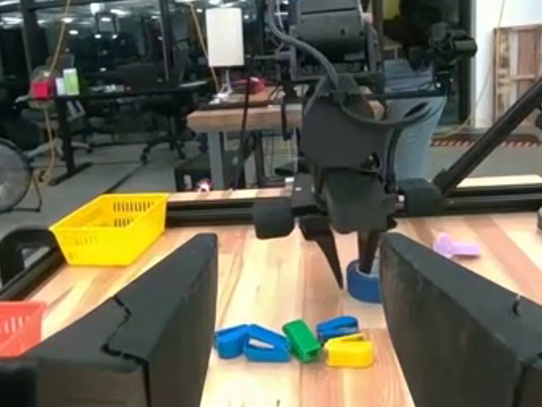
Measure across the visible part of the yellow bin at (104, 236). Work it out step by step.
True size ≈ 15.5 cm
Edge pixels: (51, 229), (164, 229)
Size in pixels = 164 - 51 = 113 px
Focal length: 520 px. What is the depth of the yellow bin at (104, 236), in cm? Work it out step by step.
Depth = focal length * true size / size in pixels = 520 * 15.5 / 113 = 71.3 cm
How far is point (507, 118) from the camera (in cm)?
70.4
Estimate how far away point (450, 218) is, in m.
0.729
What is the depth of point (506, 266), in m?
0.573
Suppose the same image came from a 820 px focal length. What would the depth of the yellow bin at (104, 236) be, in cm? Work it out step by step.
Depth = focal length * true size / size in pixels = 820 * 15.5 / 113 = 112.5 cm
